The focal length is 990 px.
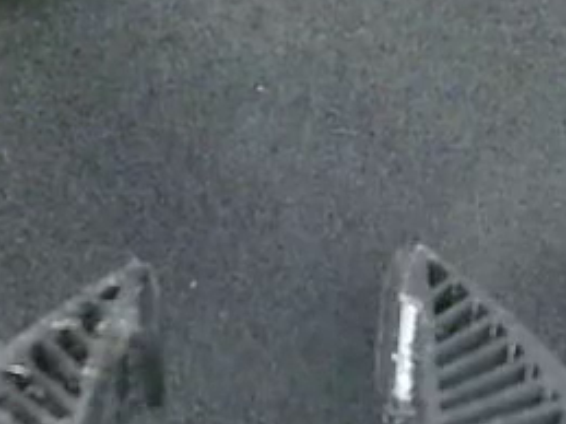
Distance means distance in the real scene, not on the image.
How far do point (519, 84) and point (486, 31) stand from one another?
0.041ft

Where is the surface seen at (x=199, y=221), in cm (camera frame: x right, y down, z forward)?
(-1.5, 0.2, 18.3)

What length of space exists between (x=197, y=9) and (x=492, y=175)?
0.215ft

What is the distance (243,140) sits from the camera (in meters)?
0.188

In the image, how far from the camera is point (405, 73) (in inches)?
7.67

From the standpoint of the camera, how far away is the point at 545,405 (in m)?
0.108

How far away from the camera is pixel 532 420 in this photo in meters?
0.106

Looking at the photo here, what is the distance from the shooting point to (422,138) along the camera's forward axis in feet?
0.630

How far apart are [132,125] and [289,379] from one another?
0.055 meters

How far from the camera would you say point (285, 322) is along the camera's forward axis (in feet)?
0.593

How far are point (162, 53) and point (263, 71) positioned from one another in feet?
0.065

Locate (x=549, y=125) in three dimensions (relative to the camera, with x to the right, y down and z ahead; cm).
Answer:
(5.2, -1.7, 19.6)

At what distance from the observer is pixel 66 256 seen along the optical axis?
17.9cm

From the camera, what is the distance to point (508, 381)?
0.114 m

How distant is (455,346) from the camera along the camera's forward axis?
0.119m

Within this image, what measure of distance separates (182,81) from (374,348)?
6.2 cm

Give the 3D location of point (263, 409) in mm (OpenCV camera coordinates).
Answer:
(-4, 35, 177)

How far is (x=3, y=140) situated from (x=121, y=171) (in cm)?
2.3
